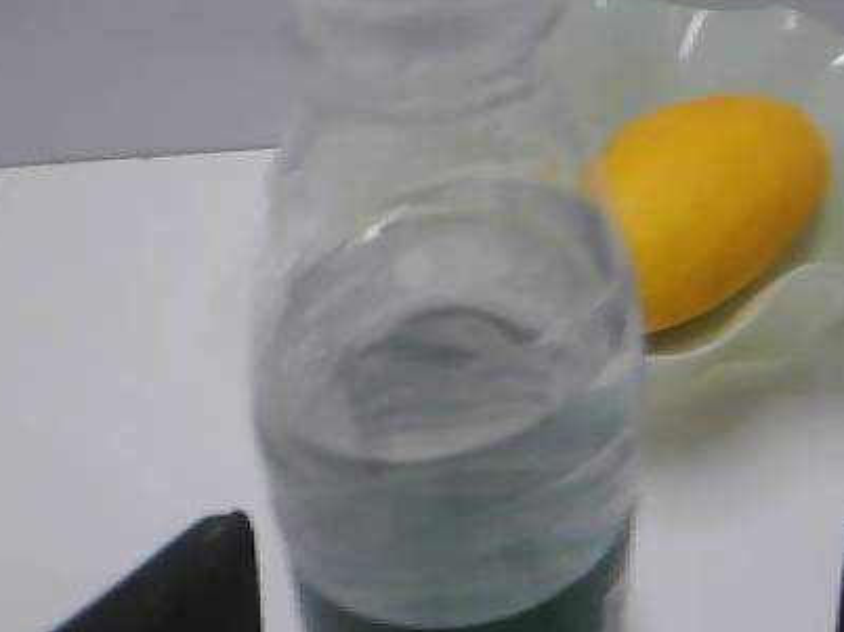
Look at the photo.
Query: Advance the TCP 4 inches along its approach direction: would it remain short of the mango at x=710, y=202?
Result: Yes.
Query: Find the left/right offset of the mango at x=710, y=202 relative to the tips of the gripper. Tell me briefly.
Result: Estimate: 2.2 inches to the right.
